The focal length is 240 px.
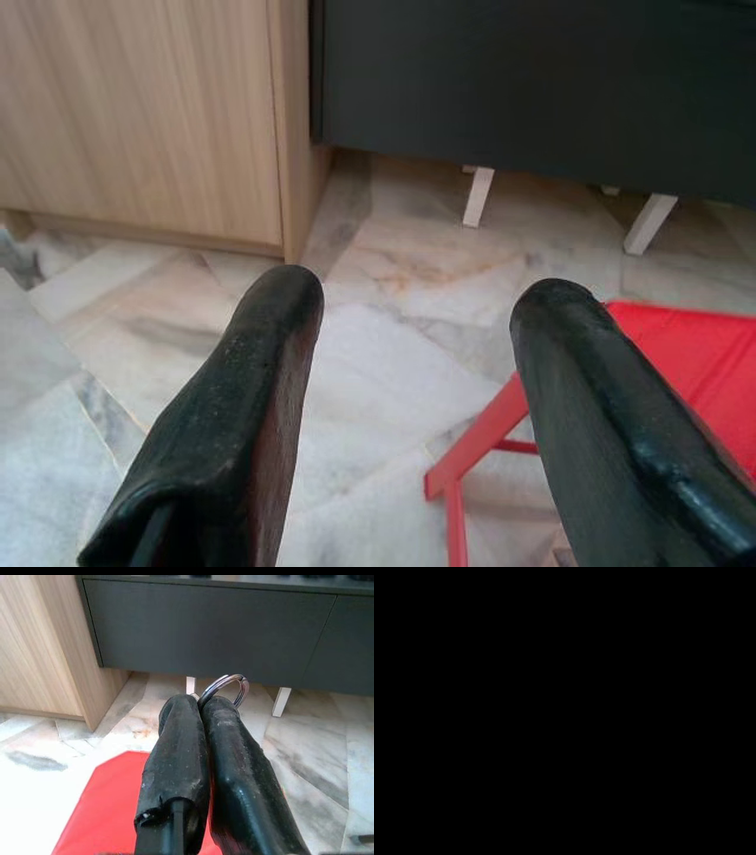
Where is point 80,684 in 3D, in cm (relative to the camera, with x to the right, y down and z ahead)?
(-37.4, -9.7, 85.1)

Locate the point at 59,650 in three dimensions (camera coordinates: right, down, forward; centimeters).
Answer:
(-39.3, -19.4, 74.4)

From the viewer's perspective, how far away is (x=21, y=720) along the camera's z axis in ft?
3.43

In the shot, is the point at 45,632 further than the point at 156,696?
No

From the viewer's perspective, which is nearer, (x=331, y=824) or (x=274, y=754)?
(x=331, y=824)

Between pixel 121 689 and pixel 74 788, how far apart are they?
1.839ft

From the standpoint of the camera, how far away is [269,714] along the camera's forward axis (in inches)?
42.05

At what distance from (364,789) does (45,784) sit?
109.0 cm

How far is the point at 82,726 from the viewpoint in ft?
3.34

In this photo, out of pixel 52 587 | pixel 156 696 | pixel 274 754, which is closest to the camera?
pixel 52 587

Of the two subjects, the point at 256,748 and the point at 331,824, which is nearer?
the point at 256,748

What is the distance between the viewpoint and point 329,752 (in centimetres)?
90.3

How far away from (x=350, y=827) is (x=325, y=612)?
0.65 m

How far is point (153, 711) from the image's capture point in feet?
3.60

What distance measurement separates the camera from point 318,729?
0.99 metres

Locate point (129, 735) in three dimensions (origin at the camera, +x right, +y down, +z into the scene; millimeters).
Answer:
(-227, 100, 980)

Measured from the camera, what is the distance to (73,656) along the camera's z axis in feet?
2.61

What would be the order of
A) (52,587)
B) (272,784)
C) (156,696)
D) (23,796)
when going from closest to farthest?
(272,784), (52,587), (23,796), (156,696)

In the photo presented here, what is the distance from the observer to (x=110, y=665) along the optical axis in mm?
951

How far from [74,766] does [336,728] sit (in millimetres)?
1073

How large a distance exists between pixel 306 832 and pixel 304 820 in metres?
0.04

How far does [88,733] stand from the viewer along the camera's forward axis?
984 millimetres

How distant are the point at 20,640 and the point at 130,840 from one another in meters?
0.77
